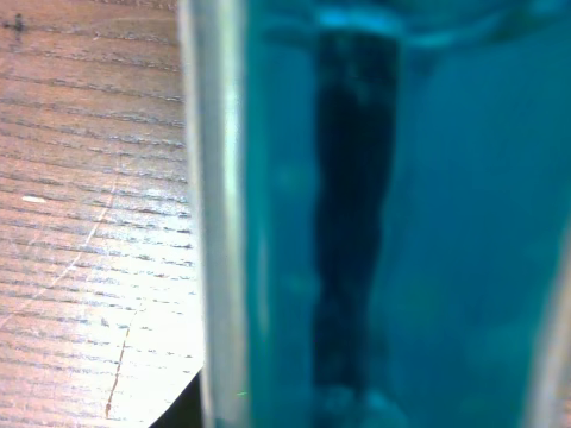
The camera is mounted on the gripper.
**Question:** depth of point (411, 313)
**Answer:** 3.6in.

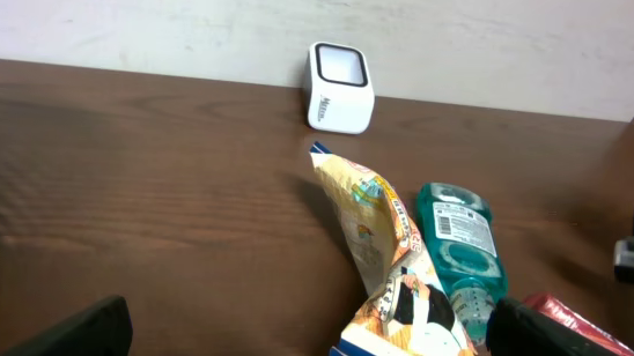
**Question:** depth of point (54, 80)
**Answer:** 18.7in.

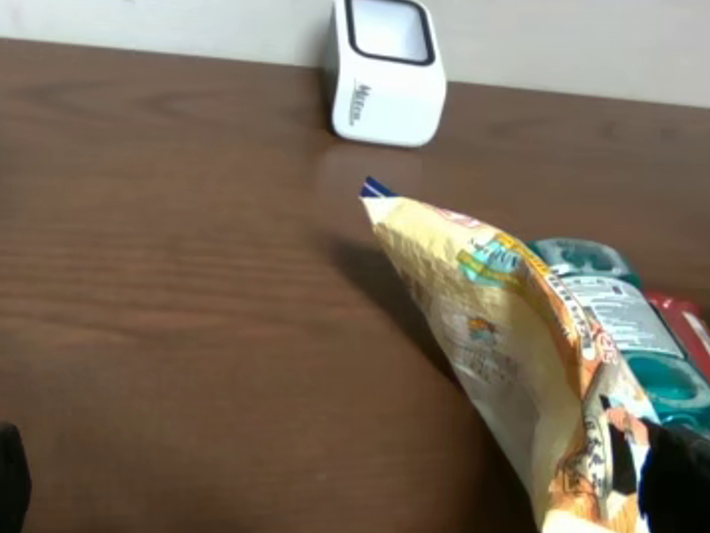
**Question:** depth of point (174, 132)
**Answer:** 18.3in.

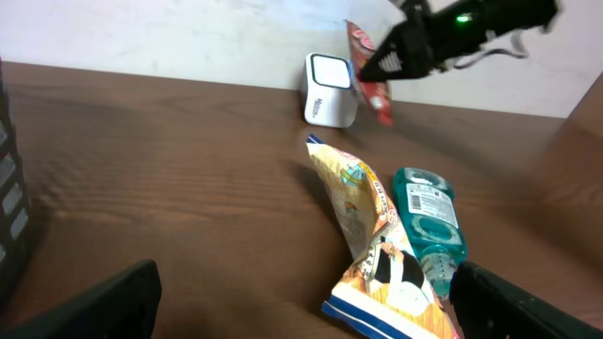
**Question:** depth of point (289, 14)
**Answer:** 21.1in.

